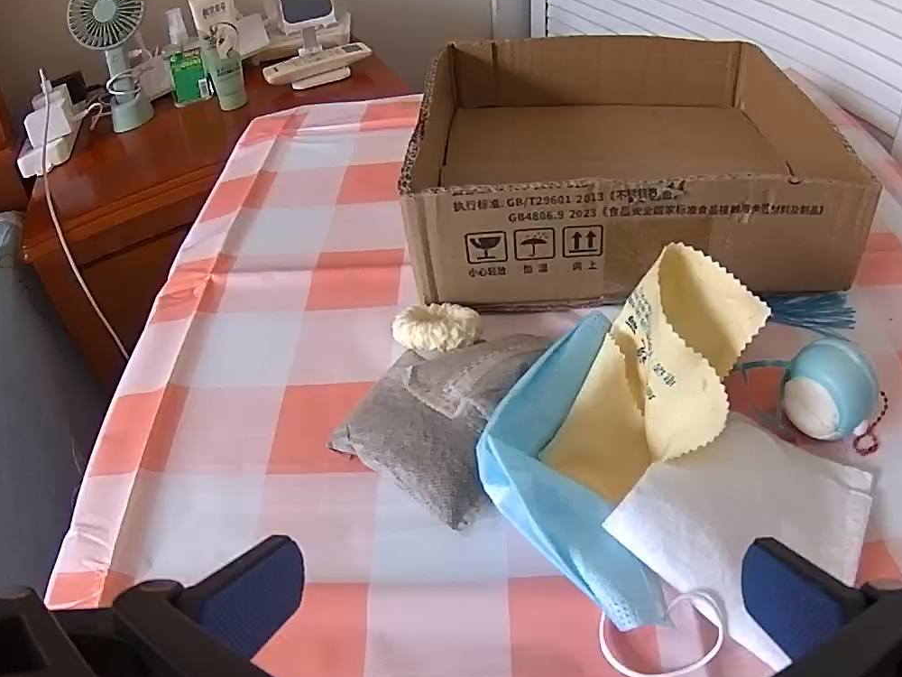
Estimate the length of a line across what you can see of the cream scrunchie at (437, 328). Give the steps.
Physical size ≈ 4.5 cm
Edges: (391, 334), (479, 326)
Apparent size = √((479 - 391)² + (334 - 326)²) = 88 px
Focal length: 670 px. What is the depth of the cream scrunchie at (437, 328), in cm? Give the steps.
Depth = focal length × physical size / apparent size = 670 × 4.5 / 88 = 34.3 cm
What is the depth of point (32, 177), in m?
0.663
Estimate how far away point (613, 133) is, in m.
0.480
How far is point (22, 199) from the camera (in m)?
0.651
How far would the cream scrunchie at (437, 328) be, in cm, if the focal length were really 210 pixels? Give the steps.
Depth = focal length × physical size / apparent size = 210 × 4.5 / 88 = 10.7 cm
